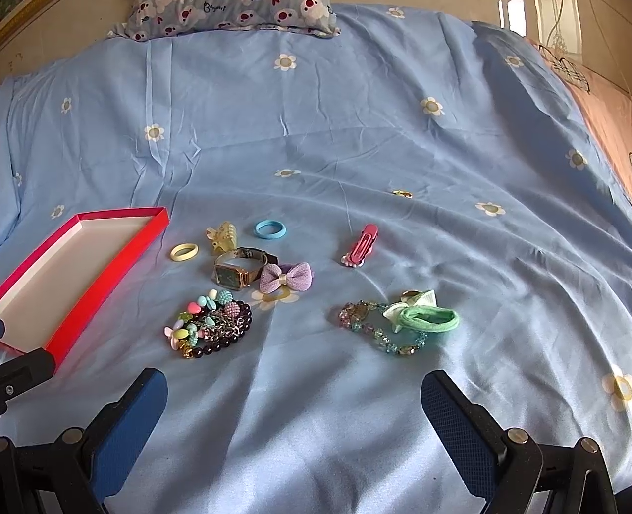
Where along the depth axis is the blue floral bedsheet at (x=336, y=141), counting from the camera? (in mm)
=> 560
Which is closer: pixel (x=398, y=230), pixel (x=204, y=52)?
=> pixel (x=398, y=230)
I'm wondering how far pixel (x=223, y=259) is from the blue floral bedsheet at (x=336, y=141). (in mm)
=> 358
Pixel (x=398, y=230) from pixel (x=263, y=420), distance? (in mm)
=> 247
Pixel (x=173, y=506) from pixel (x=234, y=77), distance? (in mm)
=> 716
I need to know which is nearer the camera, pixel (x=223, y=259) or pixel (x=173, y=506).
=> pixel (x=173, y=506)
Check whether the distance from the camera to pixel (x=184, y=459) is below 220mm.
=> yes
